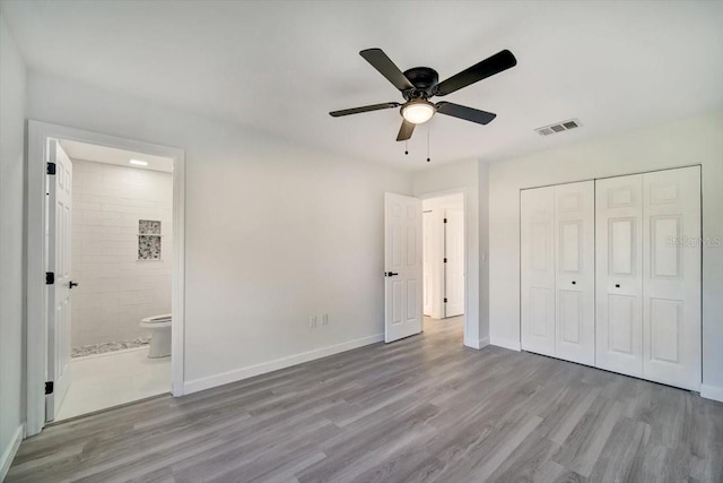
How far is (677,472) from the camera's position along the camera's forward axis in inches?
73.1

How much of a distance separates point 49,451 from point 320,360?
2.27 metres

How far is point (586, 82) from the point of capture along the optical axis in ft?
7.61

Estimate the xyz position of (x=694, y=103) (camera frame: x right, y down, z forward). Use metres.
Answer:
(2.79, -1.15, 2.64)

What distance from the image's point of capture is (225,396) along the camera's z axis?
2.80 m

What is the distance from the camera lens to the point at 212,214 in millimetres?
3002

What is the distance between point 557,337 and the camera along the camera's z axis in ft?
12.4

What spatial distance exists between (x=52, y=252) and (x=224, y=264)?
122cm

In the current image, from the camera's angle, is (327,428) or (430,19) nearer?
(430,19)

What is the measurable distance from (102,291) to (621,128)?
20.8 feet

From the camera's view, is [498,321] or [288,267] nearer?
[288,267]

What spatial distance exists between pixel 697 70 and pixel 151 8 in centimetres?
345

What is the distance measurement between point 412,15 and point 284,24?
711 millimetres

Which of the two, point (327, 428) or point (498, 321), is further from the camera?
point (498, 321)

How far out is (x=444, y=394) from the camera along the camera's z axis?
9.32 ft

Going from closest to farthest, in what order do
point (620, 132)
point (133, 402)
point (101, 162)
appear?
point (133, 402) < point (620, 132) < point (101, 162)

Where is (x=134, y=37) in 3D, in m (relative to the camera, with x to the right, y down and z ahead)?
(-1.35, -1.21, 1.88)

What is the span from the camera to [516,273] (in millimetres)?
4133

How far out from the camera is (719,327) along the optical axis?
2.76 meters

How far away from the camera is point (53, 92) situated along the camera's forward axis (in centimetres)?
231

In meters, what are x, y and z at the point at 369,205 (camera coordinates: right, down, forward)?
(0.12, -0.51, 4.42)

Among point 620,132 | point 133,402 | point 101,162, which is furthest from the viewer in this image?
point 101,162

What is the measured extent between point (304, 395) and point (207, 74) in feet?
8.83
